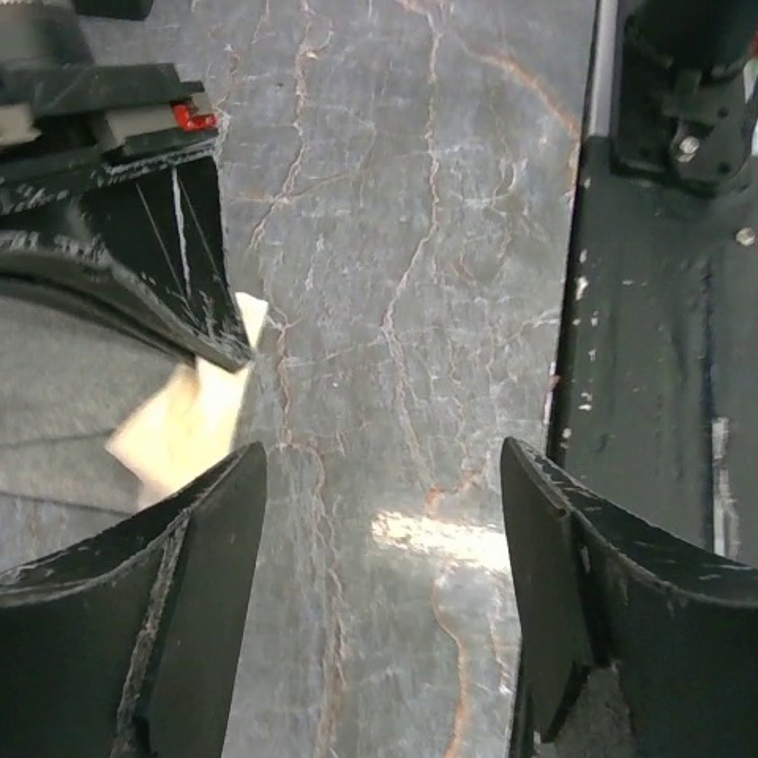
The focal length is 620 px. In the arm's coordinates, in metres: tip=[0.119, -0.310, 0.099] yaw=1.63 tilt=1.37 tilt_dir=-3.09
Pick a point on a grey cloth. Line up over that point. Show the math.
Grey cloth: at (5, 394)
Going straight down, the gripper lands at: (378, 545)
Offset right in the image ≈ -0.147 m
Offset up in the image ≈ 0.057 m
Image right, in the arm's axes = (cos(yaw), sin(yaw)) = (cos(1.63), sin(1.63)) = (-0.059, 0.998)
Image up, in the arm's axes = (-sin(yaw), cos(yaw)) = (-0.998, -0.059)
Move = offset right × image right + offset up × image up = -0.147 × (-0.059, 0.998) + 0.057 × (-0.998, -0.059) = (-0.048, -0.150) m
Goal = tip + move = (0.119, -0.310) + (-0.048, -0.150) = (0.071, -0.460) m
Length of the move = √((-0.048)² + (-0.150)²) = 0.157 m
Already lined up (within 0.02 m)? 0.157 ≥ 0.02, so no
